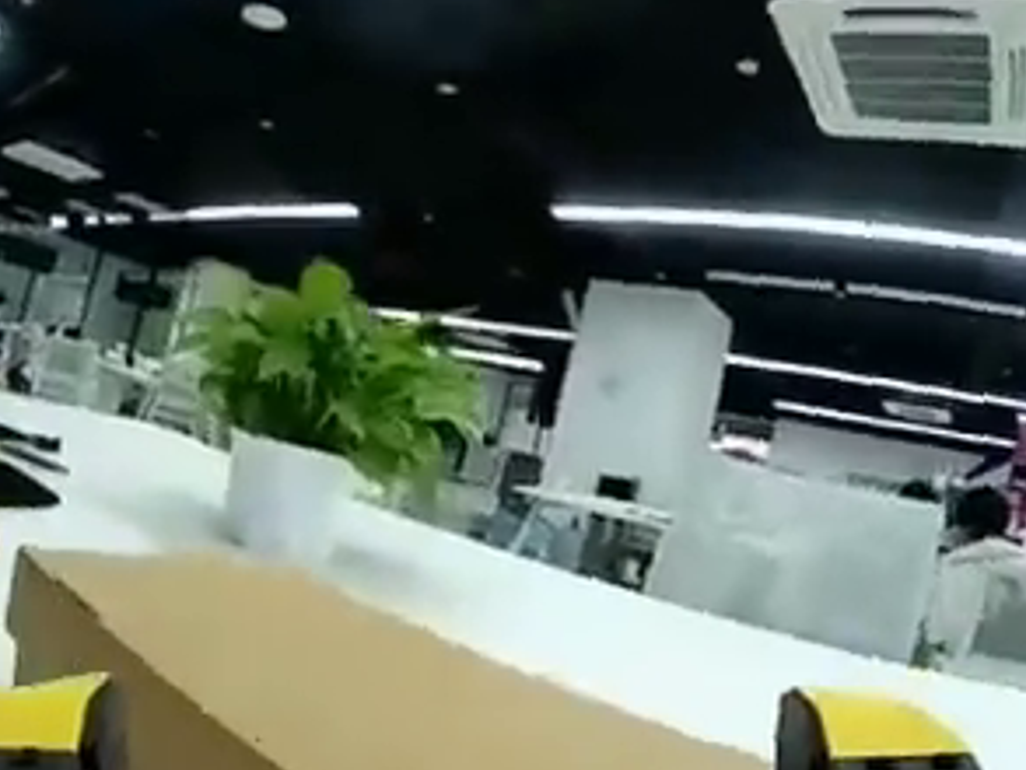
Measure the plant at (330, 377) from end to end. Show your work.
Actual span ≈ 28.7 cm
Endpoints: (232, 309), (439, 453)
Span in pixels = √((439 - 232)² + (453 - 309)²) = 252 px
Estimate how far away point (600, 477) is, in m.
5.609
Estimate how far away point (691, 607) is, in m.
1.083
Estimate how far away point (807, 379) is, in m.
5.503
